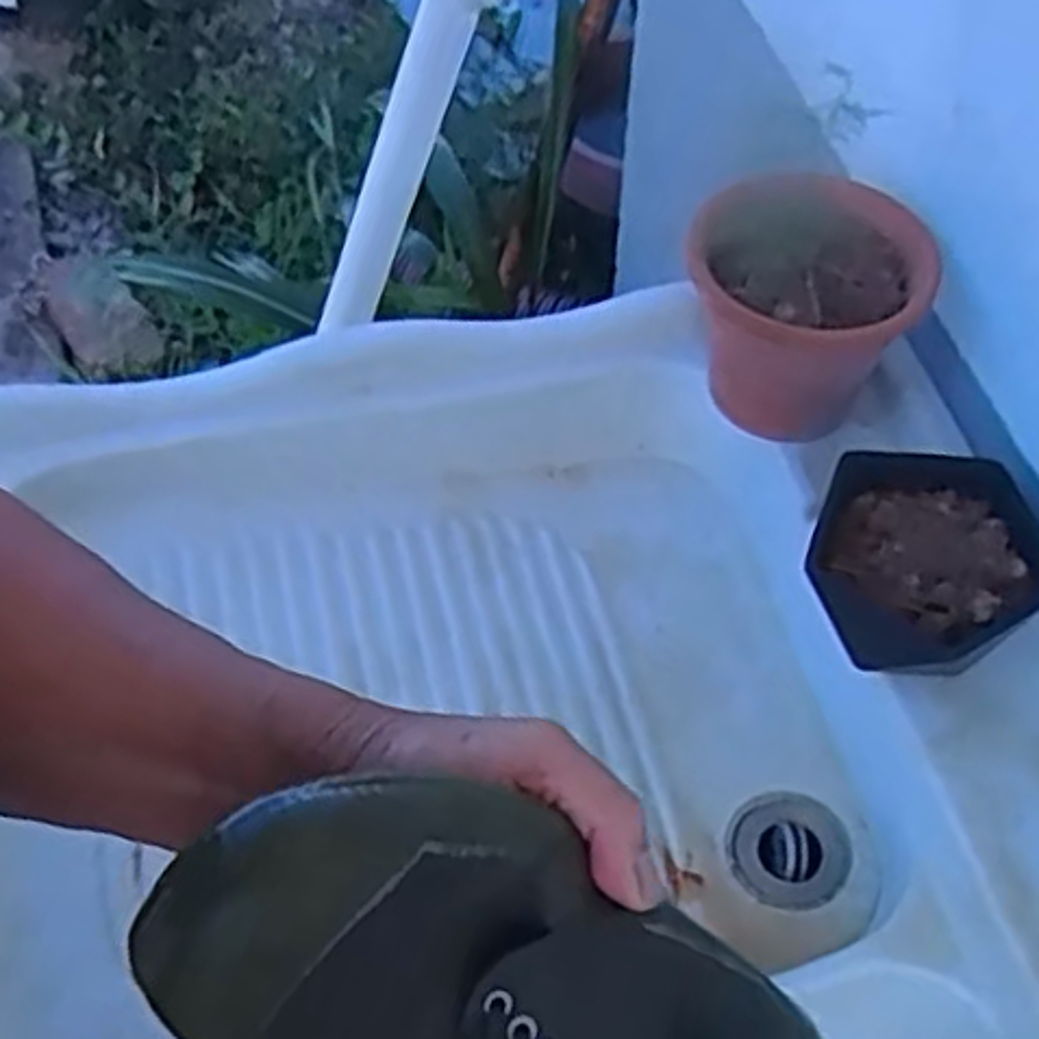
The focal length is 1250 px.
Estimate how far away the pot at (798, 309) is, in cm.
69.9
